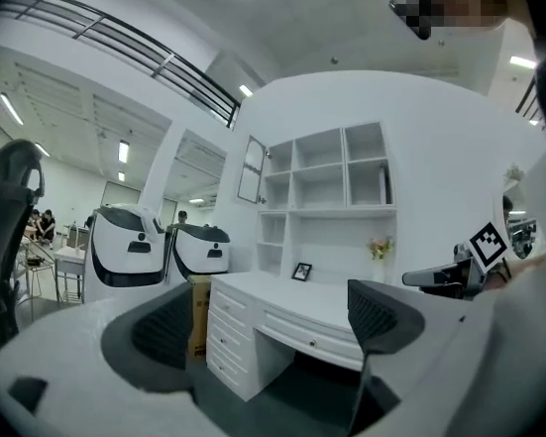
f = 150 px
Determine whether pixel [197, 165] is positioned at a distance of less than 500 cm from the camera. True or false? True.
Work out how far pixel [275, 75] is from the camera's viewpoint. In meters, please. 3.020 m.
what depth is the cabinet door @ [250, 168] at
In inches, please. 45.6 in.
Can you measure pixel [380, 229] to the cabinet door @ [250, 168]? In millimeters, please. 1076 mm.
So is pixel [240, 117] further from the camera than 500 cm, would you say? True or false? False.
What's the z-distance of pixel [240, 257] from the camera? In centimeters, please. 161.6 cm.
